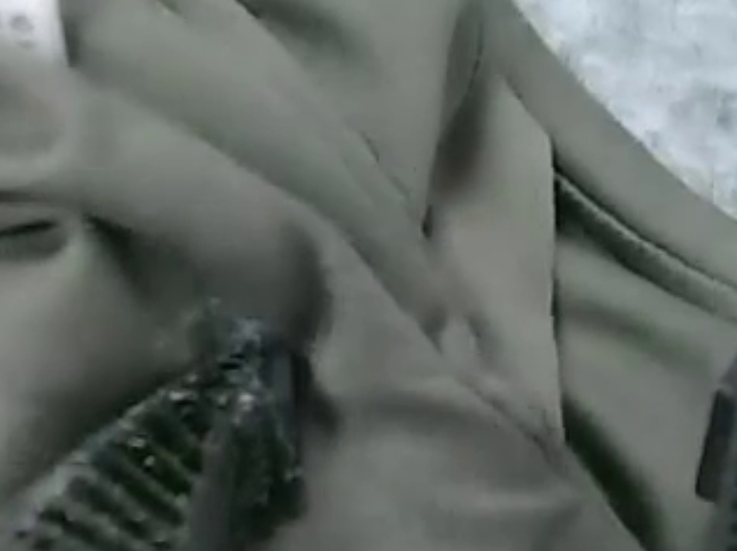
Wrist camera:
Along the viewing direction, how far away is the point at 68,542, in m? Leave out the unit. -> 0.096
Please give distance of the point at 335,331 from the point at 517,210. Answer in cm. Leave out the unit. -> 3.6
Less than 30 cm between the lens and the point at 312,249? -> Yes.
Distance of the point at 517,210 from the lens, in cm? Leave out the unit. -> 15.1
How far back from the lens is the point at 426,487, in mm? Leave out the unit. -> 133
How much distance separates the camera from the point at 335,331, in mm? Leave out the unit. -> 132
